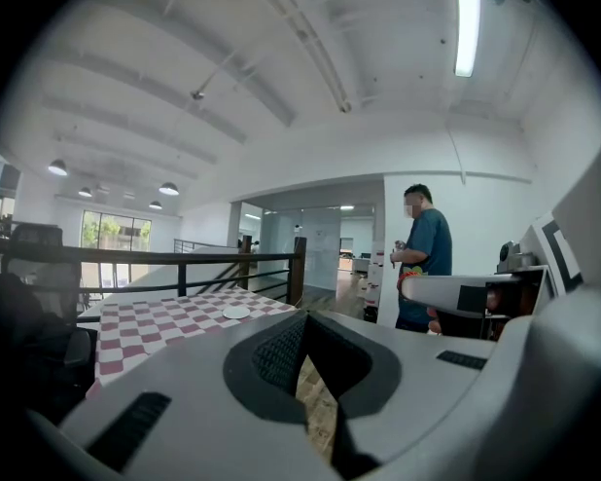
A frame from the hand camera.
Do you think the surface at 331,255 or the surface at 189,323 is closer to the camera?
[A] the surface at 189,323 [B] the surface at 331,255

[A] the surface at 189,323

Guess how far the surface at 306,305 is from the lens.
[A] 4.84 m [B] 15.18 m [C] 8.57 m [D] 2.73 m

[D] 2.73 m

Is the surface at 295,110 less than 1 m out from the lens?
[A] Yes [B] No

[B] No

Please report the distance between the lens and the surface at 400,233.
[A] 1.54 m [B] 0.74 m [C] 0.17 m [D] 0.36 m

[A] 1.54 m

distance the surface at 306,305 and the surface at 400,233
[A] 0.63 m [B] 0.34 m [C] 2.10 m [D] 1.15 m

[C] 2.10 m

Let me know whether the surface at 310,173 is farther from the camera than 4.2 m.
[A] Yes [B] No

[B] No

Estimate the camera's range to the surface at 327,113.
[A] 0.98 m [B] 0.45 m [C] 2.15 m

[C] 2.15 m

